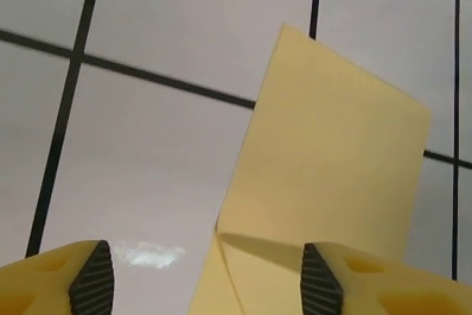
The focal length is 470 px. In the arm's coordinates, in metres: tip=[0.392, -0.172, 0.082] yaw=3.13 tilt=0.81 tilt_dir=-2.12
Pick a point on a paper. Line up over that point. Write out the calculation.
Paper: pixel (333, 149)
Going straight down, the gripper lands at: (102, 235)
Offset right in the image ≈ 0.102 m
Offset up in the image ≈ 0.033 m
Image right, in the arm's axes = (cos(yaw), sin(yaw)) = (cos(3.13), sin(3.13)) = (-1.000, 0.012)
Image up, in the arm's axes = (-sin(yaw), cos(yaw)) = (-0.012, -1.000)
Move = offset right * image right + offset up * image up = 0.102 * (-1.000, 0.012) + 0.033 * (-0.012, -1.000) = (-0.102, -0.032) m
Target = tip + move = (0.392, -0.172) + (-0.102, -0.032) = (0.290, -0.204) m
Length of the move = sqrt((-0.102)^2 + (-0.032)^2) = 0.107 m
Lined up already (within 0.02 m)? 0.107 >= 0.02, so no
